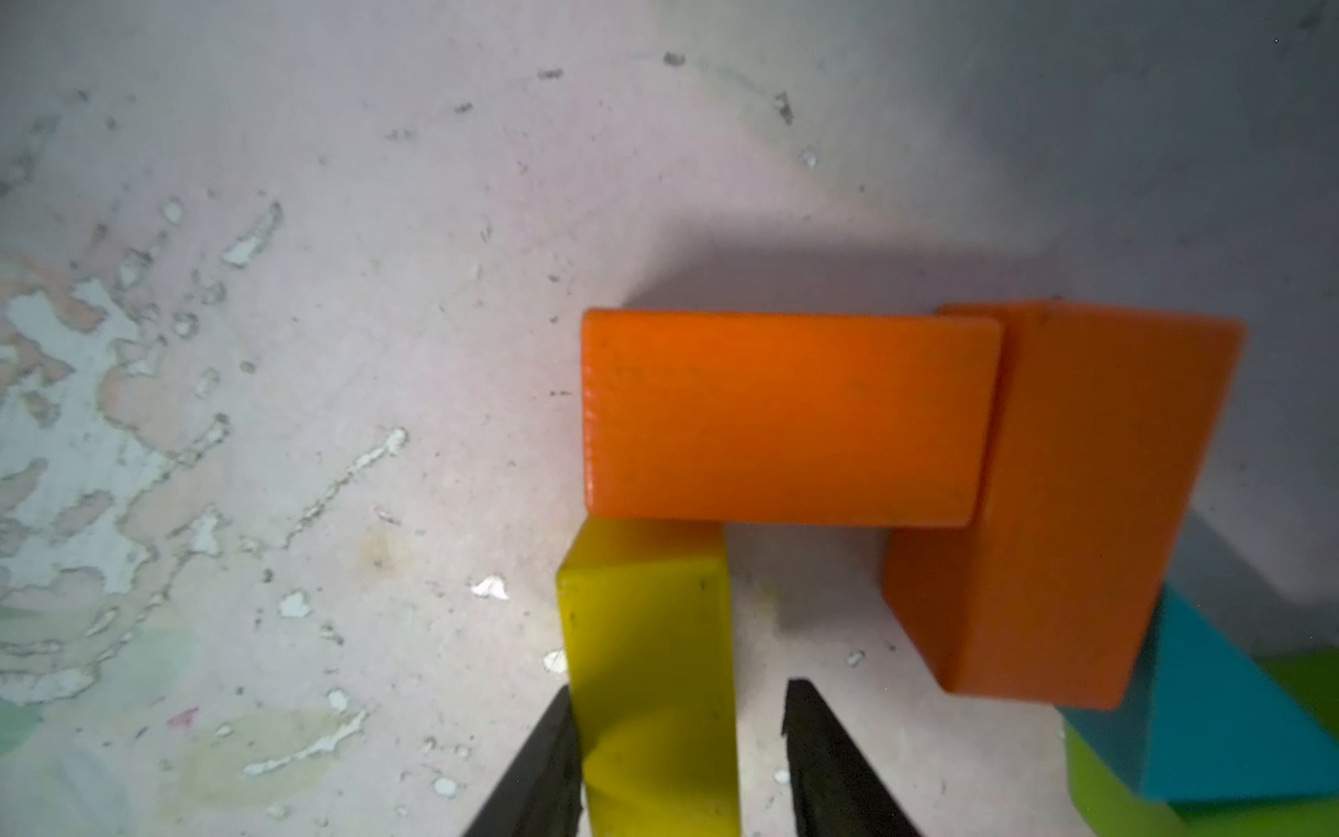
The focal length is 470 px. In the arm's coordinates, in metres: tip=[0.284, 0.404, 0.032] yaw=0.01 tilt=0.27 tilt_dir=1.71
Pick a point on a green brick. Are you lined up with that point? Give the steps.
Green brick: pixel (1109, 797)
Where the gripper would land: (675, 696)
Error right in the image ≈ 0.094 m
Error up in the image ≈ -0.023 m
Image right, in the arm's axes = (cos(yaw), sin(yaw)) = (cos(0.01), sin(0.01)) = (1.000, 0.010)
Image up, in the arm's axes = (-sin(yaw), cos(yaw)) = (-0.010, 1.000)
Move = error right × image right + error up × image up = 0.094 × (1.000, 0.010) + (-0.023) × (-0.010, 1.000) = (0.094, -0.022) m
Target = tip + move = (0.284, 0.404) + (0.094, -0.022) = (0.378, 0.382) m
Length of the move = √(0.094² + (-0.022)²) = 0.097 m
Lined up (within 0.02 m)? 0.097 ≥ 0.02, so no
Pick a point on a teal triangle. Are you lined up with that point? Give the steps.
Teal triangle: pixel (1218, 710)
Where the gripper would land: (675, 696)
Error right in the image ≈ 0.090 m
Error up in the image ≈ 0.011 m (as if seen from straight overhead; perspective puts the point's pixel below the landing spot)
Image right, in the arm's axes = (cos(yaw), sin(yaw)) = (cos(0.01), sin(0.01)) = (1.000, 0.010)
Image up, in the arm's axes = (-sin(yaw), cos(yaw)) = (-0.010, 1.000)
Move = error right × image right + error up × image up = 0.090 × (1.000, 0.010) + 0.011 × (-0.010, 1.000) = (0.090, 0.012) m
Target = tip + move = (0.284, 0.404) + (0.090, 0.012) = (0.374, 0.416) m
Length of the move = √(0.090² + 0.012²) = 0.091 m
Lined up (within 0.02 m)? 0.091 ≥ 0.02, so no
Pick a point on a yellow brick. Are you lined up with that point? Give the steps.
Yellow brick: pixel (653, 653)
Where the gripper would land: (675, 696)
Error right in the image ≈ -0.003 m
Error up in the image ≈ 0.020 m
Image right, in the arm's axes = (cos(yaw), sin(yaw)) = (cos(0.01), sin(0.01)) = (1.000, 0.010)
Image up, in the arm's axes = (-sin(yaw), cos(yaw)) = (-0.010, 1.000)
Move = error right × image right + error up × image up = -0.003 × (1.000, 0.010) + 0.020 × (-0.010, 1.000) = (-0.003, 0.020) m
Target = tip + move = (0.284, 0.404) + (-0.003, 0.020) = (0.281, 0.424) m
Length of the move = √((-0.003)² + 0.020²) = 0.02022 m
Lined up (within 0.02 m)? 0.02022 ≥ 0.02, so no
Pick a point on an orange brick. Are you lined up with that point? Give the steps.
Orange brick: pixel (783, 420)
Where the gripper would land: (675, 696)
Error right in the image ≈ 0.017 m
Error up in the image ≈ 0.056 m
Image right, in the arm's axes = (cos(yaw), sin(yaw)) = (cos(0.01), sin(0.01)) = (1.000, 0.010)
Image up, in the arm's axes = (-sin(yaw), cos(yaw)) = (-0.010, 1.000)
Move = error right × image right + error up × image up = 0.017 × (1.000, 0.010) + 0.056 × (-0.010, 1.000) = (0.016, 0.056) m
Target = tip + move = (0.284, 0.404) + (0.016, 0.056) = (0.300, 0.460) m
Length of the move = √(0.016² + 0.056²) = 0.058 m
Lined up (within 0.02 m)? 0.058 ≥ 0.02, so no
